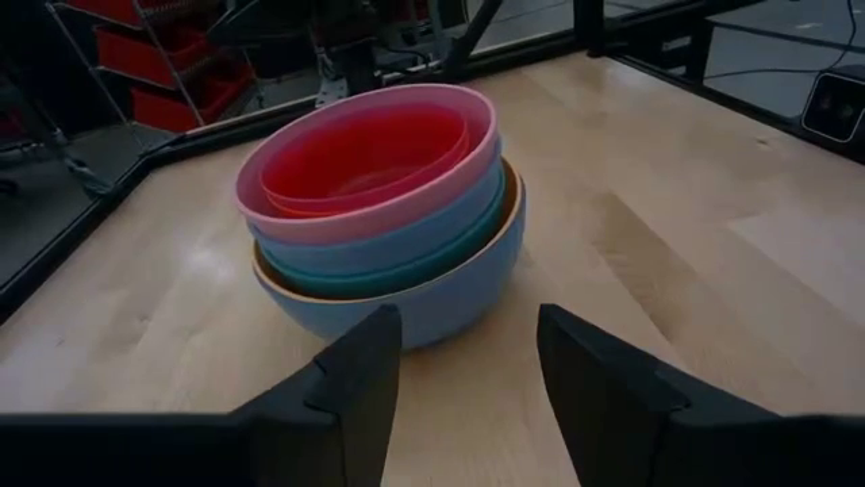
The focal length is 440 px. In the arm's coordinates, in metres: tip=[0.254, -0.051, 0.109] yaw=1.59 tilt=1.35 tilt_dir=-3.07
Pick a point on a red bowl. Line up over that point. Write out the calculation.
Red bowl: at (372, 156)
Spot straight below the gripper: below the picture
Offset right in the picture: about -0.062 m
Offset up in the picture: about 0.210 m
Picture right, in the arm's axes = (cos(yaw), sin(yaw)) = (cos(1.59), sin(1.59)) = (-0.019, 1.000)
Picture up, in the arm's axes = (-sin(yaw), cos(yaw)) = (-1.000, -0.019)
Move = offset right * picture right + offset up * picture up = -0.062 * (-0.019, 1.000) + 0.210 * (-1.000, -0.019) = (-0.209, -0.066) m
Goal = tip + move = (0.254, -0.051) + (-0.209, -0.066) = (0.045, -0.117) m
Distance to move = sqrt((-0.209)^2 + (-0.066)^2) = 0.219 m
Lined up before moving (within 0.02 m)? 0.219 >= 0.02, so no
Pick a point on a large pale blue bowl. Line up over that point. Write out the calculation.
Large pale blue bowl: at (446, 300)
Spot straight below the gripper: below the picture
Offset right in the picture: about -0.017 m
Offset up in the picture: about 0.079 m
Picture right, in the arm's axes = (cos(yaw), sin(yaw)) = (cos(1.59), sin(1.59)) = (-0.019, 1.000)
Picture up, in the arm's axes = (-sin(yaw), cos(yaw)) = (-1.000, -0.019)
Move = offset right * picture right + offset up * picture up = -0.017 * (-0.019, 1.000) + 0.079 * (-1.000, -0.019) = (-0.079, -0.019) m
Goal = tip + move = (0.254, -0.051) + (-0.079, -0.019) = (0.175, -0.070) m
Distance to move = sqrt((-0.079)^2 + (-0.019)^2) = 0.081 m
Lined up before moving (within 0.02 m)? 0.081 >= 0.02, so no
